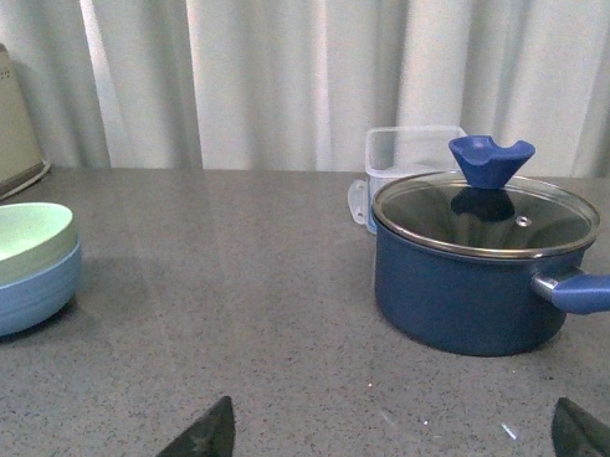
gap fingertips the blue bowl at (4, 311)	0.36 m
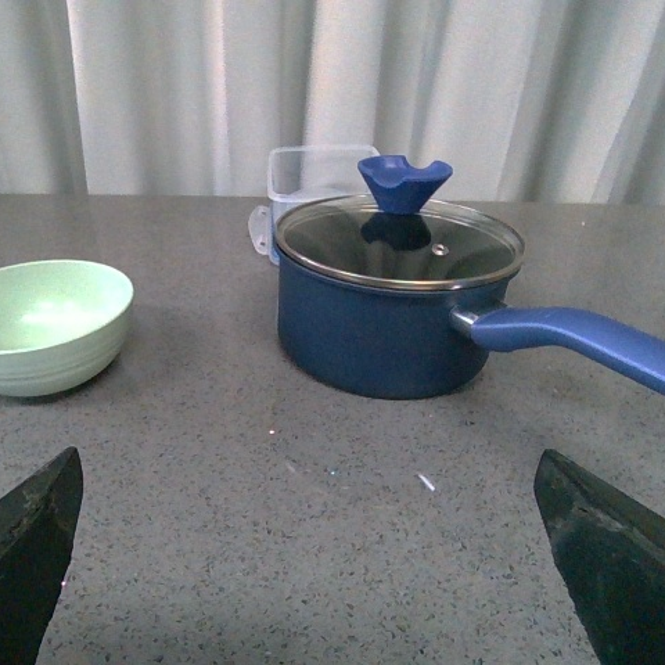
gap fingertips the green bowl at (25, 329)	0.37 m
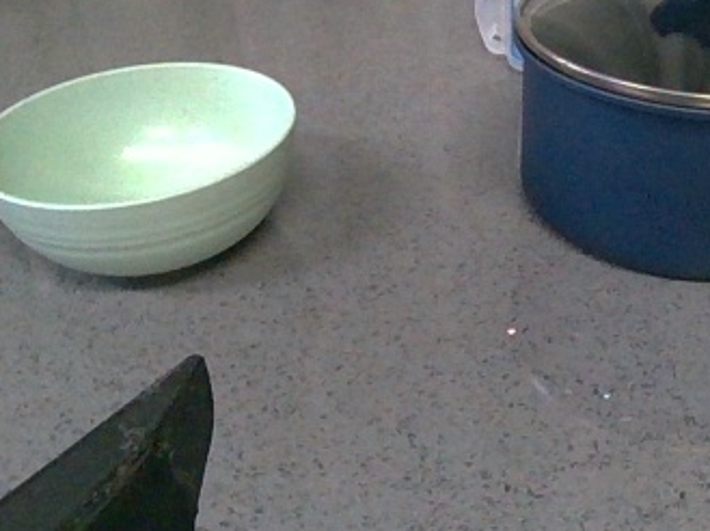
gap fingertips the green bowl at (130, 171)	0.37 m
